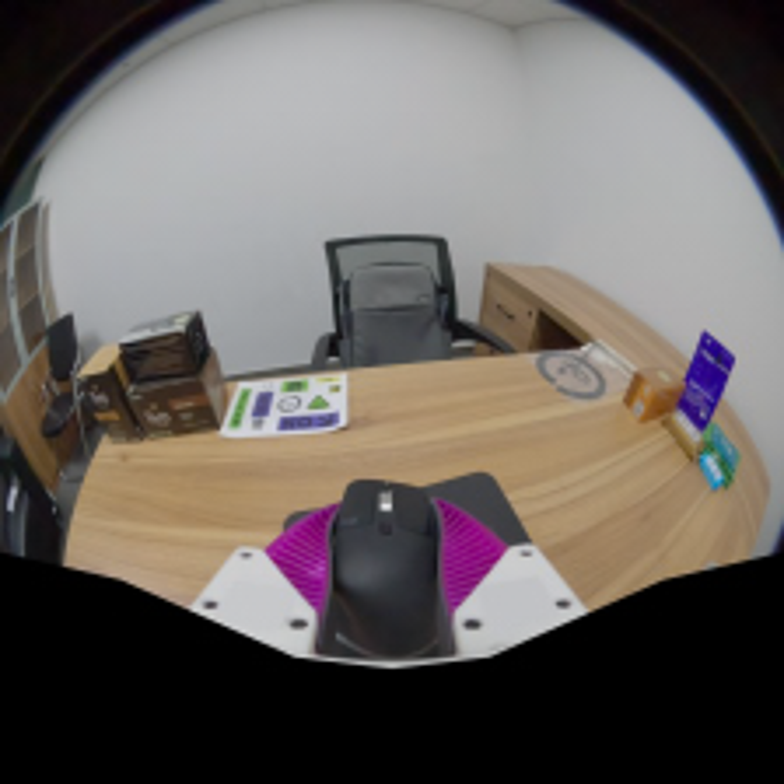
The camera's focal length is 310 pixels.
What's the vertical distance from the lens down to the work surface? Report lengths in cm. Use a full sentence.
The lens's height over the work surface is 30.6 centimeters.
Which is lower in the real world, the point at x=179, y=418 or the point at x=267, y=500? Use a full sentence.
Of the point at x=179, y=418 and the point at x=267, y=500, the point at x=267, y=500 is lower.
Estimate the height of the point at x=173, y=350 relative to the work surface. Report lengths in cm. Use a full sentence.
Measured up from the work surface, the point at x=173, y=350 is at 13.9 centimeters.
